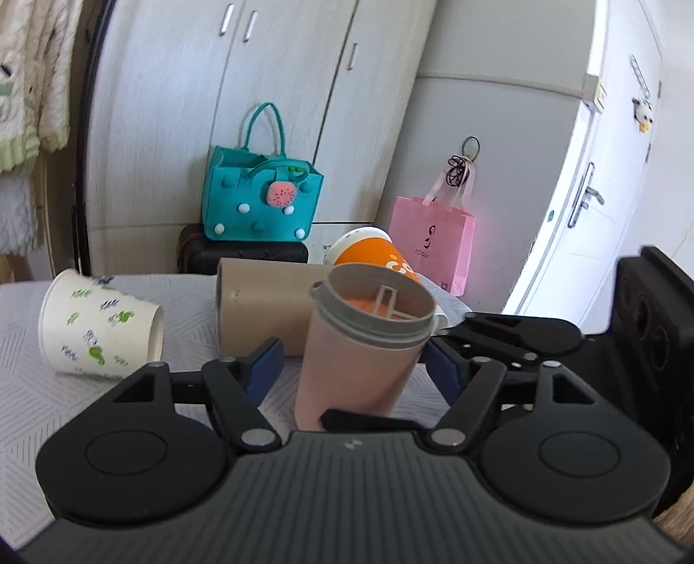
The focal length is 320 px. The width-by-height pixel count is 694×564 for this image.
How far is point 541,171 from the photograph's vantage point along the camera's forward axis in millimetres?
736

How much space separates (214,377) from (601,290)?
5.966ft

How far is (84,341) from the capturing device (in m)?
0.140

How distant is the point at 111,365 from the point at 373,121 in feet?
3.607

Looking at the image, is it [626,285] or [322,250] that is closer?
[626,285]

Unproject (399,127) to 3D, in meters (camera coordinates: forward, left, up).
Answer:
(1.139, -0.188, 0.535)

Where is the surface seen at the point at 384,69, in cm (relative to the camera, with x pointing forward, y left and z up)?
(97.0, -12.0, 69.0)

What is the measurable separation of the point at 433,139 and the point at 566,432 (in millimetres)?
1146

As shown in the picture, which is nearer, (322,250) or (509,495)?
(509,495)

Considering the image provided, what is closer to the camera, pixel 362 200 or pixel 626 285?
pixel 626 285

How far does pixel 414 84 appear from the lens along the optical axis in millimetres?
1105

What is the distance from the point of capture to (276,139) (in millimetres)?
885

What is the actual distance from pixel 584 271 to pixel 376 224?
0.898 m

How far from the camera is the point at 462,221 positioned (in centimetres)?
87.7

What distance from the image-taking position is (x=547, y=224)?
759 mm

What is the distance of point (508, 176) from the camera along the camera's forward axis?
0.824 meters

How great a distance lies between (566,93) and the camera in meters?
0.629

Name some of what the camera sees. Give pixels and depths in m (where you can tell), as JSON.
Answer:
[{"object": "patterned tablecloth", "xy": [26, 391]}, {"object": "beige cup", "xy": [265, 304], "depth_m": 0.214}, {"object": "pink bag", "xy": [434, 243], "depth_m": 0.974}, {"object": "white floral paper cup", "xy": [100, 323], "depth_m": 0.148}, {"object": "orange cup", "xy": [373, 256]}, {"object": "teal bag", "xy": [260, 200], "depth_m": 0.747}]
